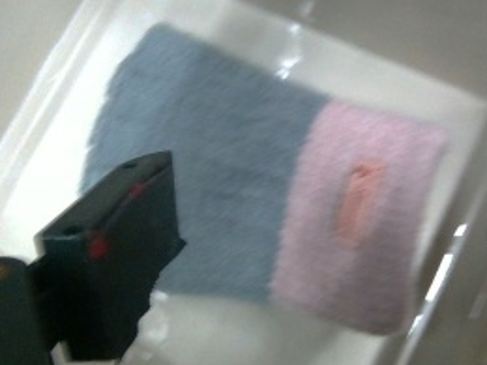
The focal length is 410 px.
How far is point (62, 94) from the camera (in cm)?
22.0
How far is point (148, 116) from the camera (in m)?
0.186
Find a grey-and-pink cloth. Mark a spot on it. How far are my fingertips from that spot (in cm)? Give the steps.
Where the fingertips would meet: at (332, 190), depth: about 11.4 cm
Grey-and-pink cloth: at (304, 167), depth: about 15.9 cm
Ahead = object depth - fingertip depth = 15.9 - 11.4 = 4.5 cm
Right of the fingertips: about -0.7 cm
Down from the fingertips: about -0.6 cm
Total distance = sqrt(ahead^2 + right^2 + down^2) = sqrt(4.5^2 + (-0.7)^2 + (-0.6)^2) = 4.6 cm
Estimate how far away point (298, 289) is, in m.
0.153
